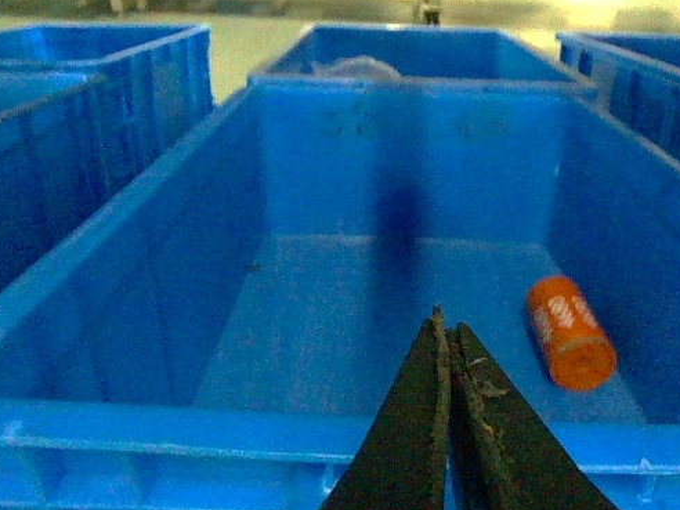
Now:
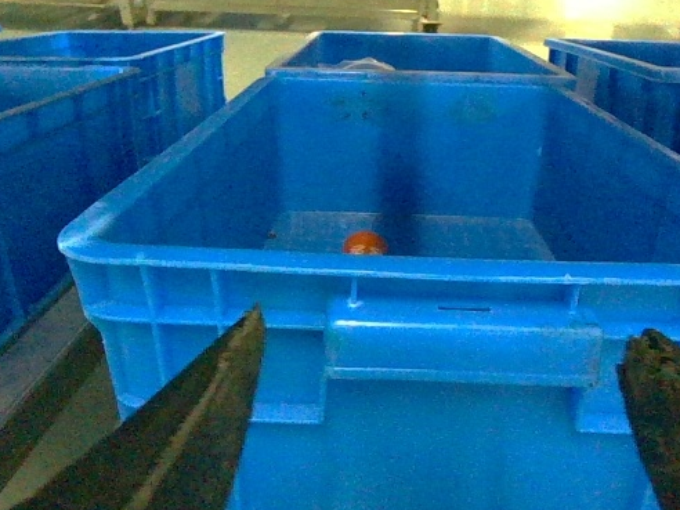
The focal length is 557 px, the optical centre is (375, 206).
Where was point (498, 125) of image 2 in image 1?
[510, 140]
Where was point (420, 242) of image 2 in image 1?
[420, 273]
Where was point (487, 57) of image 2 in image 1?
[493, 55]
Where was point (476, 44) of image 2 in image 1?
[481, 40]
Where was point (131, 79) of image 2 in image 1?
[97, 88]
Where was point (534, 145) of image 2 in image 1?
[550, 163]
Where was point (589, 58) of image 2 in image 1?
[607, 58]
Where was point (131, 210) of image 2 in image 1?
[38, 313]
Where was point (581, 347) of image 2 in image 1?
out of view
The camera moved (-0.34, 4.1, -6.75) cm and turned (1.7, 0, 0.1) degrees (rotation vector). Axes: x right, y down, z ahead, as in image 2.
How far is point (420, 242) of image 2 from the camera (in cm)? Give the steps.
In image 1: (420, 273)
Lens distortion: small
With the camera's turn undone = (420, 273) rotated by (-1.7, 0, -0.1) degrees = (420, 290)
Disparity in y = 290 − 242 = 48 px
Pixels from centre = 290 − 206 = 84 px
Depth = (focal length × move down − pixels from centre × move ahead) / disparity = (557 × 4.1 − 84 × (-6.75)) / 48 = (2283.7 − (-567)) / 48 = 2850.7 / 48 = 59.4 cm
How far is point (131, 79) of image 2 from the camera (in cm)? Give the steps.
In image 1: (97, 88)
Lens distortion: small
With the camera's turn undone = (97, 88) rotated by (-1.7, 0, -0.1) degrees = (98, 106)
Disparity in x = 98 − 131 = -33 px
Pixels from centre = 98 − 375 = -277 px
Depth = (focal length × move right − pixels from centre × move ahead) / disparity = (557 × (-0.34) − (-277) × (-6.75)) / (-33) = (-189.38 − 1869.75) / (-33) = -2059.13 / (-33) = 62.4 cm
